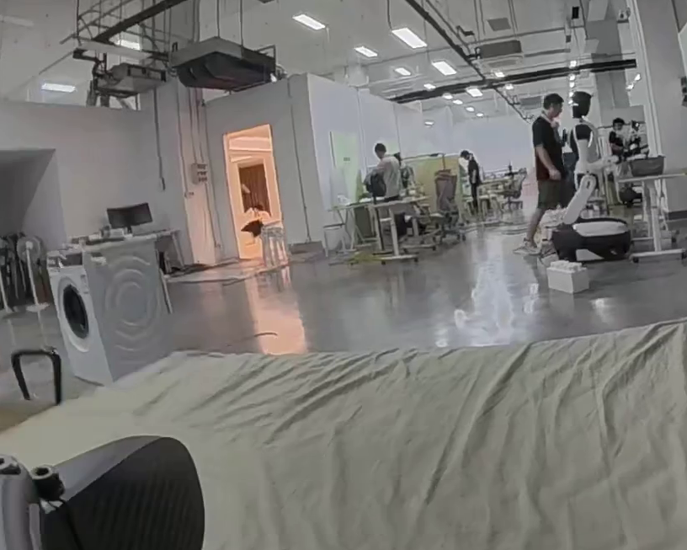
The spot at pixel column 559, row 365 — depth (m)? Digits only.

0.917

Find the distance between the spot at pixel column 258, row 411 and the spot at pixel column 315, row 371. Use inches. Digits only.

8.8

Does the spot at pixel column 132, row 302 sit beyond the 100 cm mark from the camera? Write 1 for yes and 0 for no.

1

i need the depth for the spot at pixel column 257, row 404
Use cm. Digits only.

105.5

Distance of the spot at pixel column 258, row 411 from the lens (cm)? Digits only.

102.0

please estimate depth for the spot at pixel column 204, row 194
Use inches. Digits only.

279.9

